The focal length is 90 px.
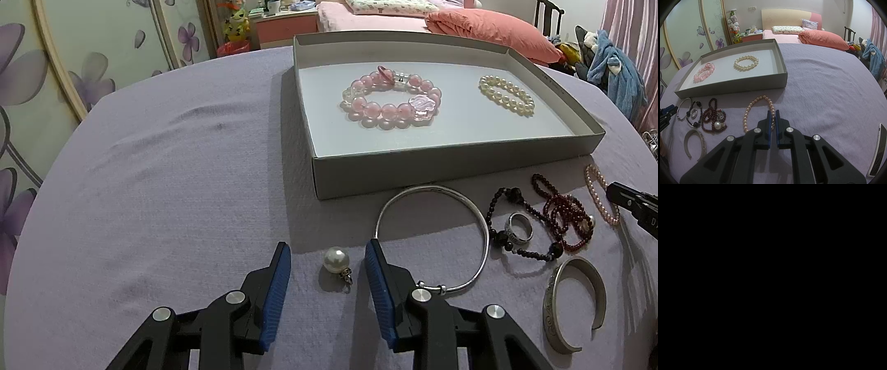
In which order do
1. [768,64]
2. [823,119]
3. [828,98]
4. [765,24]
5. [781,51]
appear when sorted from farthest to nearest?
[765,24] > [781,51] > [768,64] > [828,98] > [823,119]

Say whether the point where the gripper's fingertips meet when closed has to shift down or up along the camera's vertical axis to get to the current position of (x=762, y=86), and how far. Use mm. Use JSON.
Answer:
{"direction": "up", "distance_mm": 46}

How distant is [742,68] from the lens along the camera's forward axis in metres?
0.202

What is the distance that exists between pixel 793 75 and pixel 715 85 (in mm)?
162

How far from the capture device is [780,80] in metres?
0.144

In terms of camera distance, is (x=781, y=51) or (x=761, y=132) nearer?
(x=761, y=132)

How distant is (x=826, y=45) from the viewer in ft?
2.775

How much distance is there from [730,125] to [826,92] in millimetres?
184

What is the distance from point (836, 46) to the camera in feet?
2.708

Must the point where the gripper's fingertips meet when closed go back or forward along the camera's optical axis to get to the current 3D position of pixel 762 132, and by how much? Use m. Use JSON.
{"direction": "back", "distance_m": 0.057}

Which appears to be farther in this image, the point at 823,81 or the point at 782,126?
the point at 823,81

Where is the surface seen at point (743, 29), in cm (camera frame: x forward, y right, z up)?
(158.6, -72.3, 151.5)

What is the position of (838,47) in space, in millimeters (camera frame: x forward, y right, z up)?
(823, 890, 622)

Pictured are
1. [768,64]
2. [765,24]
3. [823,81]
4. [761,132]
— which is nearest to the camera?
[761,132]

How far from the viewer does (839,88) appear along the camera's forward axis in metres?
0.156

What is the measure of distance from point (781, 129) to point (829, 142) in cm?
8.6

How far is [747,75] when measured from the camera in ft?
0.620

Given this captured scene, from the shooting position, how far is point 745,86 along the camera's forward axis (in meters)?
0.148

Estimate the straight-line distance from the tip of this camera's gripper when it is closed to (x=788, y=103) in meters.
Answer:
0.031

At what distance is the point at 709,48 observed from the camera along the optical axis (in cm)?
105.4

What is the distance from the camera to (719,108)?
0.138m

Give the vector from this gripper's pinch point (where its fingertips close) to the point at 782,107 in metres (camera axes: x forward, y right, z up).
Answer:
(0.008, 0.013, 0.012)

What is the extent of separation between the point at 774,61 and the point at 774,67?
0.087 ft

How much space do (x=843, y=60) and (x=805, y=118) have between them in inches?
12.18

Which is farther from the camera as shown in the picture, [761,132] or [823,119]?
[823,119]

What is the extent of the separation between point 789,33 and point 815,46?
1.426m

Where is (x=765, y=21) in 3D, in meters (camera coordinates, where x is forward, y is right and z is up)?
(1.462, -0.166, 1.601)
